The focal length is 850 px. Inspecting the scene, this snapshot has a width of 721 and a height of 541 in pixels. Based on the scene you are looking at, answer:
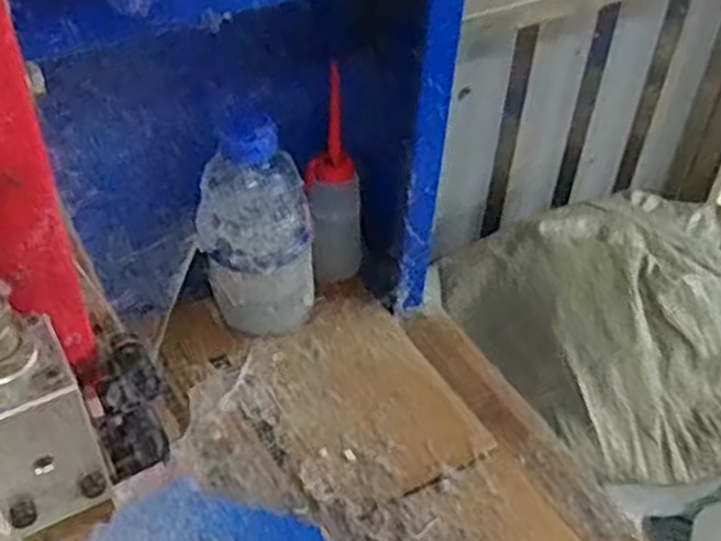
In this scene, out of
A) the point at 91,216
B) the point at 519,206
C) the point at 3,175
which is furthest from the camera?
the point at 519,206

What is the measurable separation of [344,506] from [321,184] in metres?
0.26

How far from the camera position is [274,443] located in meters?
0.61

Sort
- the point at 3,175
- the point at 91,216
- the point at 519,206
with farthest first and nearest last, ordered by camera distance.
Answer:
1. the point at 519,206
2. the point at 91,216
3. the point at 3,175

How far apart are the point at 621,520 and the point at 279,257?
0.980 feet

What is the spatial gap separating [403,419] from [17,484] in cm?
39.5

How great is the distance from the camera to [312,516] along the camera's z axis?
0.56 meters

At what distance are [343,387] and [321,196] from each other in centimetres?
15.6

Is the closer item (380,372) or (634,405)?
(380,372)

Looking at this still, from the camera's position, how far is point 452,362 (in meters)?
0.67

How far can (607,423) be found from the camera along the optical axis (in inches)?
30.42

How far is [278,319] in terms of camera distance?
663 millimetres

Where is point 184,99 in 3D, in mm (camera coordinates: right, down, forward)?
(-127, -123, 603)

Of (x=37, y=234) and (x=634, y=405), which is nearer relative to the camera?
(x=37, y=234)

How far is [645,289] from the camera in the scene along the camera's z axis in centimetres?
81.2

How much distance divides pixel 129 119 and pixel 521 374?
1.408ft

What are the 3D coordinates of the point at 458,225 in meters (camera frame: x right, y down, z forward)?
(0.107, -0.049, 0.931)

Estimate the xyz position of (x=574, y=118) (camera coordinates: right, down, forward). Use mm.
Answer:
(226, -161, 910)

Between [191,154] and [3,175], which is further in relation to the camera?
[191,154]

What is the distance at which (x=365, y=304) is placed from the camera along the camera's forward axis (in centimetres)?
70.8

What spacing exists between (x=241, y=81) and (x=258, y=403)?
0.24 m

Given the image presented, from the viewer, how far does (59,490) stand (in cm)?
27.1

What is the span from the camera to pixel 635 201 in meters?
0.92
